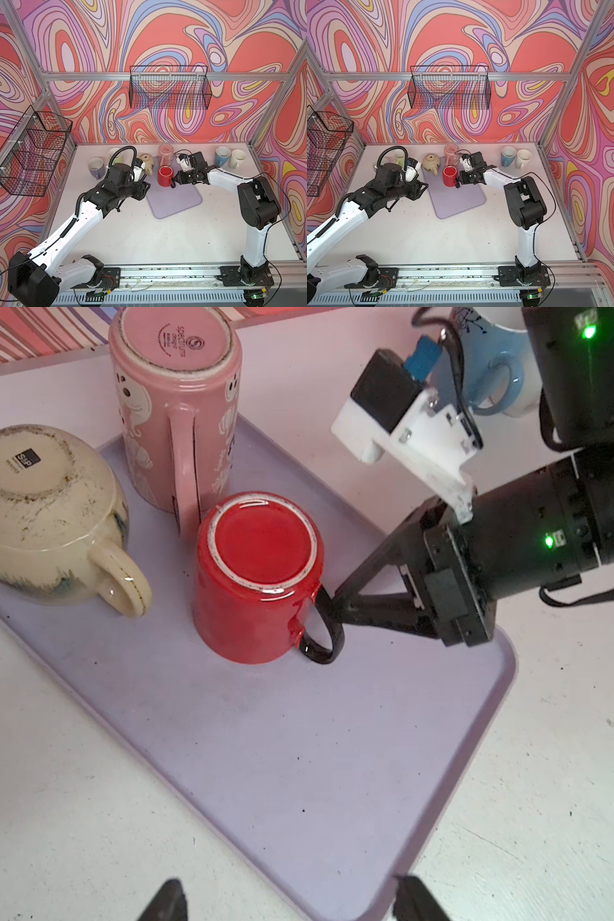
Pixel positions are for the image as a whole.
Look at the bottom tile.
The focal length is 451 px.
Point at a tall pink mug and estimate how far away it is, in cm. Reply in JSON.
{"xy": [175, 394], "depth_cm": 28.4}
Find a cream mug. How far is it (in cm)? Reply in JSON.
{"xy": [34, 512], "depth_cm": 25.9}
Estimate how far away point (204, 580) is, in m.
0.284
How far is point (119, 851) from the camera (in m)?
0.280
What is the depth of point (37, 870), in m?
0.268
